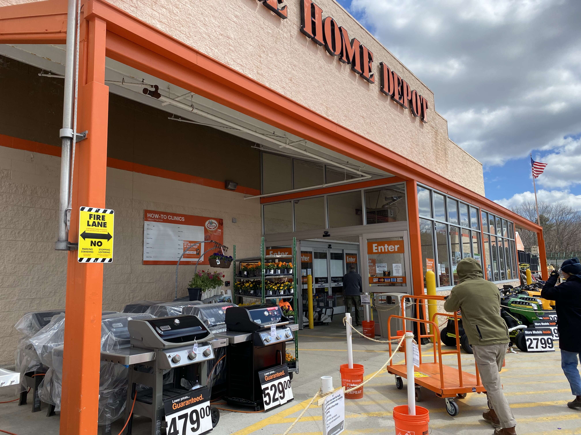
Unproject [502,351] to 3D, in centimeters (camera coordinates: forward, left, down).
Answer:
(390, -208, 131)

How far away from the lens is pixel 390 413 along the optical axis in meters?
4.41

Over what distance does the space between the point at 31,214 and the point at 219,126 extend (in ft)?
11.3

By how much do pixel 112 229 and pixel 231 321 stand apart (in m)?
2.14

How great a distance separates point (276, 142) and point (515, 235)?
16810 millimetres

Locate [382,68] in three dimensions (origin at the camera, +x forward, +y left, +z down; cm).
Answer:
(939, -217, -351)

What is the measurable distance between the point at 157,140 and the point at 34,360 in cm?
536

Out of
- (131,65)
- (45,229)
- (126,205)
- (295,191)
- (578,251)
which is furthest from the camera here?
(578,251)

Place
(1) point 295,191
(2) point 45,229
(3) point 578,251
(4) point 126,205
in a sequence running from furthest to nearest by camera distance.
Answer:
1. (3) point 578,251
2. (1) point 295,191
3. (4) point 126,205
4. (2) point 45,229

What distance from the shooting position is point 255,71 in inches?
222

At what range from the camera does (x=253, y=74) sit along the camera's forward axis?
5.61 m

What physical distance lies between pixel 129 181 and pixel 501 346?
23.2 feet

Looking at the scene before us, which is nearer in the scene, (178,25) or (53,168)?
(178,25)

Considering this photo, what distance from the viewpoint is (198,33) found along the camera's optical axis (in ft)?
15.8

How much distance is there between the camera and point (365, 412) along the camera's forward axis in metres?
4.45

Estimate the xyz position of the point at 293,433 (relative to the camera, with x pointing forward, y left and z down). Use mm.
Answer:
(3953, -28, 2153)

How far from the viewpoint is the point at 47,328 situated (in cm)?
448

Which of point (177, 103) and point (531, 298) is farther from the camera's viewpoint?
point (531, 298)

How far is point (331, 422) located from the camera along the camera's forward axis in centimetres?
280

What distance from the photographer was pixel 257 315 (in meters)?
4.82

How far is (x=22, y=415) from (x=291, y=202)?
25.3 feet

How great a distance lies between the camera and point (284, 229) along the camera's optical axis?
36.3ft

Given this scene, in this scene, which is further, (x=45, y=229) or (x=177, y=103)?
(x=45, y=229)
